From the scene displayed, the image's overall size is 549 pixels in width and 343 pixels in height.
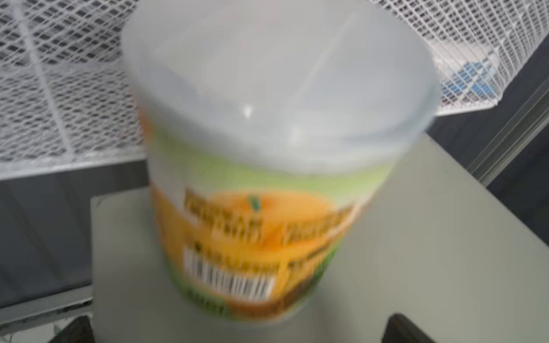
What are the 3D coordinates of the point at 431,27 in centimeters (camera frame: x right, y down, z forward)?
(8.7, -7.7, 17.8)

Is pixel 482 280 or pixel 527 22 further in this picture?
pixel 527 22

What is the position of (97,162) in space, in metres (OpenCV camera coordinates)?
(-0.090, -0.004, 0.141)

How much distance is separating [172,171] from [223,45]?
1.09 inches

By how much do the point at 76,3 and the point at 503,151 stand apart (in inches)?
30.42

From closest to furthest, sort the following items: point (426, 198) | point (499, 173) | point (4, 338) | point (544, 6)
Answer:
point (426, 198)
point (544, 6)
point (4, 338)
point (499, 173)

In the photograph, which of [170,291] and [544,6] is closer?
[170,291]

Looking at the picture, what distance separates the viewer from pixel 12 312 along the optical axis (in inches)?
15.14

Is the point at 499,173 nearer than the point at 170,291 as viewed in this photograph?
No

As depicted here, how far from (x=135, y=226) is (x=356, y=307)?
0.320 ft

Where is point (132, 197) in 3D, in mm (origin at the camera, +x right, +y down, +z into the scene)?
(-68, 11, 134)

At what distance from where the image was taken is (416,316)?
0.421 feet

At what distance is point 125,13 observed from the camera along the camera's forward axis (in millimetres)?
105

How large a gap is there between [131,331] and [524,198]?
0.777 m

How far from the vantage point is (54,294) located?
42.7 cm

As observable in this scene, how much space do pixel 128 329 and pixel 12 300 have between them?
0.471 meters

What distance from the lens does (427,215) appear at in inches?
6.49

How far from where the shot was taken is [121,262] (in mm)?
113

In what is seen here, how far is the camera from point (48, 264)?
0.379 m

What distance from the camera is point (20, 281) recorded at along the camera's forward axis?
38.0 cm

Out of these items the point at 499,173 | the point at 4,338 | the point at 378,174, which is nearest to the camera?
the point at 378,174

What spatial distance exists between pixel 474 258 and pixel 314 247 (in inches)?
4.55

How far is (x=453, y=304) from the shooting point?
0.136 meters
